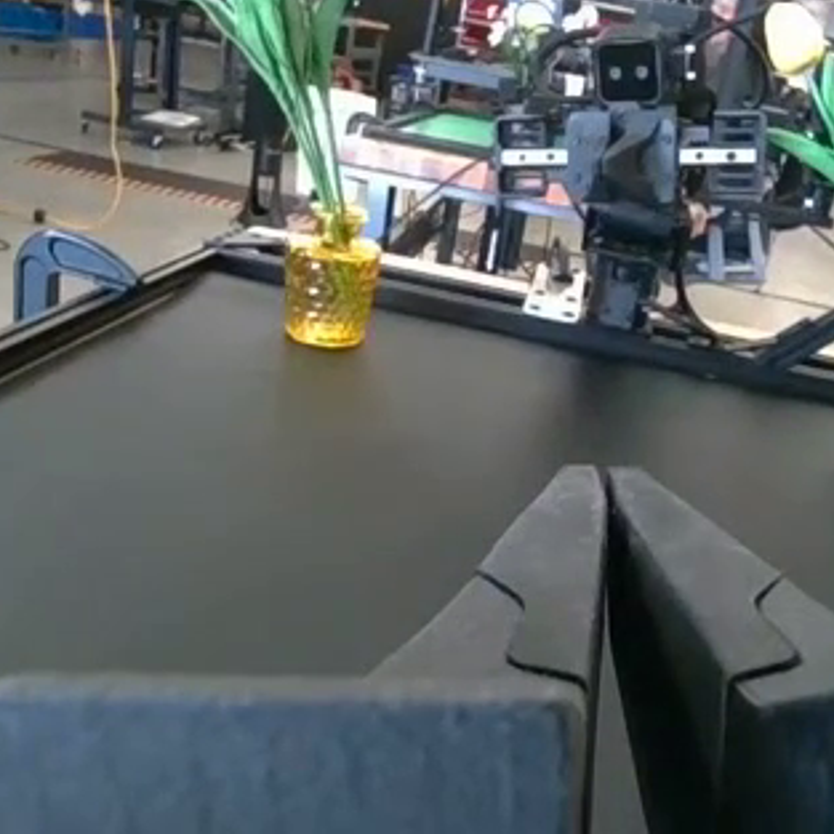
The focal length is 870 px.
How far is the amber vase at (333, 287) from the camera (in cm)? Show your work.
True span ≈ 9.1 cm
Edge pixels: (333, 225), (333, 347)
Span in pixels = 347 - 225 = 122 px
Depth = focal length · true span / span in pixels = 870 · 9.1 / 122 = 64.9 cm
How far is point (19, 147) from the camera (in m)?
4.828
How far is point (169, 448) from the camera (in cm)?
47.0
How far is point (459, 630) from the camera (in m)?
0.065
